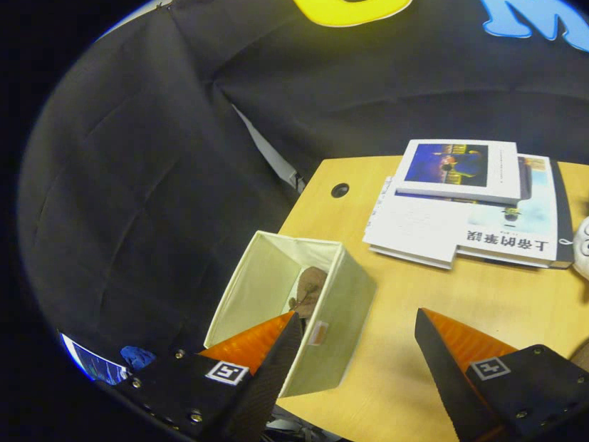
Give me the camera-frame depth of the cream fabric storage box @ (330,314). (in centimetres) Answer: 29.2 centimetres
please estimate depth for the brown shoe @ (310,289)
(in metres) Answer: 0.447 metres
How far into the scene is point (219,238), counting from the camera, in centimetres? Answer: 101.7 centimetres
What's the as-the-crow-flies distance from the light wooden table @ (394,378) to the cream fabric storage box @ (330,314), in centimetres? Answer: 18.7 centimetres
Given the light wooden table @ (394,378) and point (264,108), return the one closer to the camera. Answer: The light wooden table @ (394,378)
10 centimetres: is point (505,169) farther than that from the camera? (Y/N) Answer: Y
